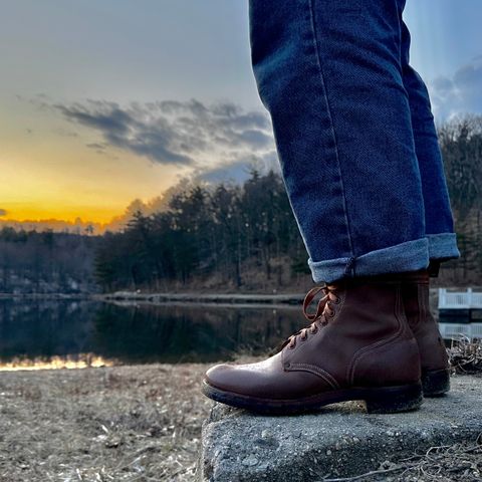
100 inches: is the spot at pixel x=315, y=343 farther than that from the camera? Yes or no? -> No.
How far away from the viewer does the brown leather boot seen at x=333, y=355 sit? Reply in plain English. -> The brown leather boot seen at x=333, y=355 has a depth from the camera of 44.6 inches.
Estimate how far the cuffed jean hem seen at x=374, y=262 lies from the brown leather boot seen at x=333, y=355 in the physical scene. Reply in plain English. -> The segment joining the brown leather boot seen at x=333, y=355 and the cuffed jean hem seen at x=374, y=262 has a length of 5.7 inches.
What is the distance between the camera and the boot sole seen at x=316, y=402? Reply in plain English. -> The camera sees the boot sole seen at x=316, y=402 at a depth of 44.5 inches.
How far would I have to move to get from the boot sole seen at x=316, y=402 to the spot at pixel x=362, y=181 in a straight line? Reply in plain English. -> The Euclidean distance from the boot sole seen at x=316, y=402 to the spot at pixel x=362, y=181 measures 12.3 inches.
